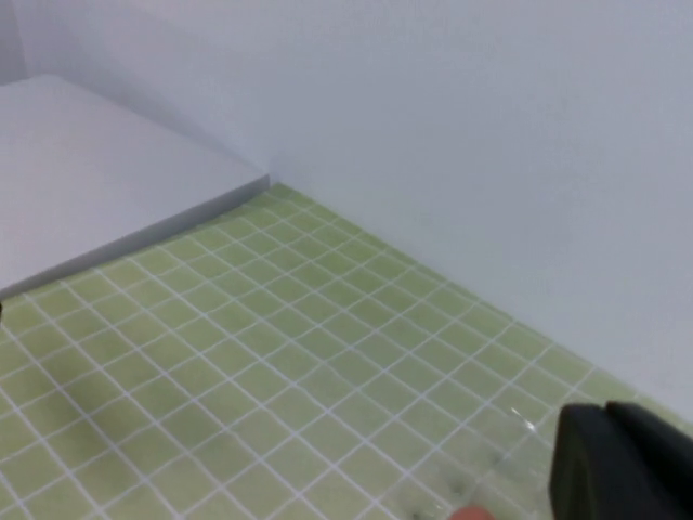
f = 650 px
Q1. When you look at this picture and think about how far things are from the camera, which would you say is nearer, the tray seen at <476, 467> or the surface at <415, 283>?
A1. tray seen at <476, 467>

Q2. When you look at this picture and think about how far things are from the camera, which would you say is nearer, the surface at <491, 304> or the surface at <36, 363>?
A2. surface at <36, 363>

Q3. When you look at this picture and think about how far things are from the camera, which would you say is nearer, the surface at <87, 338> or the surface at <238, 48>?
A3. surface at <87, 338>

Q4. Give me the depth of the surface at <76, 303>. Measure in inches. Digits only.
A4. 26.6

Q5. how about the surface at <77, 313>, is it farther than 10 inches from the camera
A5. Yep.

